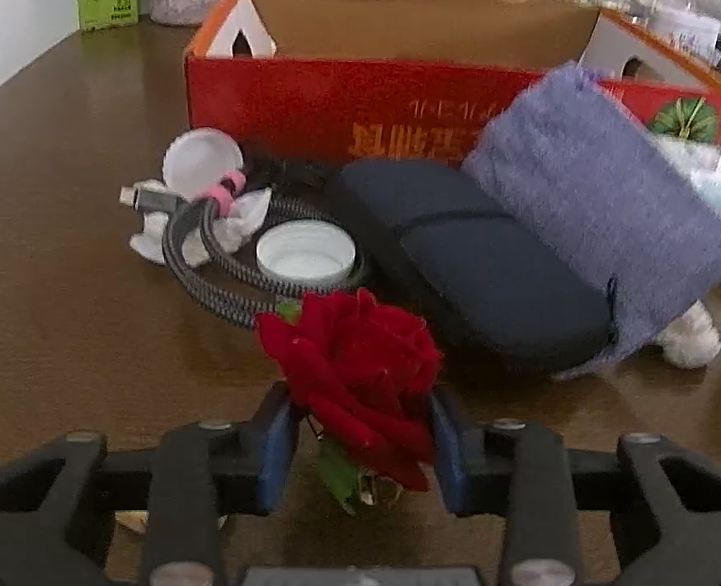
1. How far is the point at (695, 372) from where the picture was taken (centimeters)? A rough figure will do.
It's about 23 centimeters away.
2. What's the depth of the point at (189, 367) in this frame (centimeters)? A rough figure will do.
Its depth is about 22 centimeters.
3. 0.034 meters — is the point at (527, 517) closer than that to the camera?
No.
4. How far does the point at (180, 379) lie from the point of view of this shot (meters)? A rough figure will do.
Its depth is about 0.22 meters.
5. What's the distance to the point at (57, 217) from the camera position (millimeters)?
About 300 millimeters.
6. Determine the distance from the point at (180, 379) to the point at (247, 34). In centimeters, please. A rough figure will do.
The distance is about 31 centimeters.
